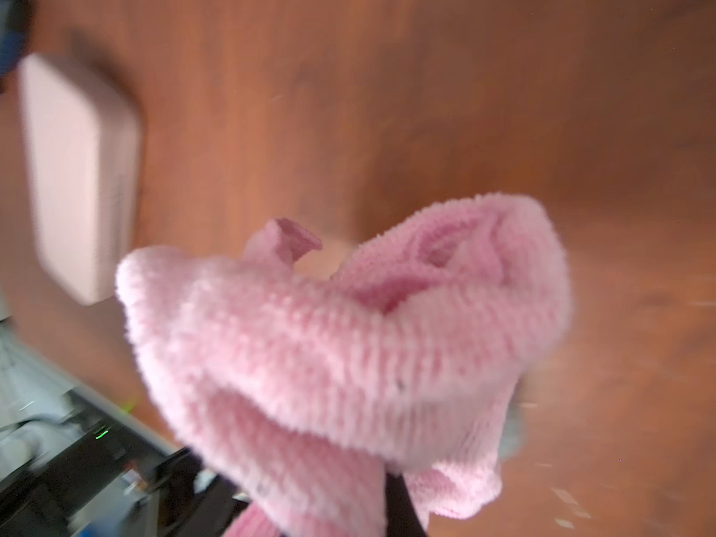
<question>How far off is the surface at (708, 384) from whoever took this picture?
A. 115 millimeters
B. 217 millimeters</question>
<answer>A</answer>
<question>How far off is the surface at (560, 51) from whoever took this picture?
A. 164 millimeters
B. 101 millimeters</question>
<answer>B</answer>
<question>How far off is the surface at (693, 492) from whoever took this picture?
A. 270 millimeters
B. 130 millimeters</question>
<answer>B</answer>
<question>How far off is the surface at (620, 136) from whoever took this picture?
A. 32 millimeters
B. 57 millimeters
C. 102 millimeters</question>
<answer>C</answer>
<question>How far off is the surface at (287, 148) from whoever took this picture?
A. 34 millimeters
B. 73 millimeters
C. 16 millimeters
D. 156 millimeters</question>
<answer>D</answer>
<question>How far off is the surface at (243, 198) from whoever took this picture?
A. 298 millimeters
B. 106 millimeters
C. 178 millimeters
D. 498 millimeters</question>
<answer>C</answer>
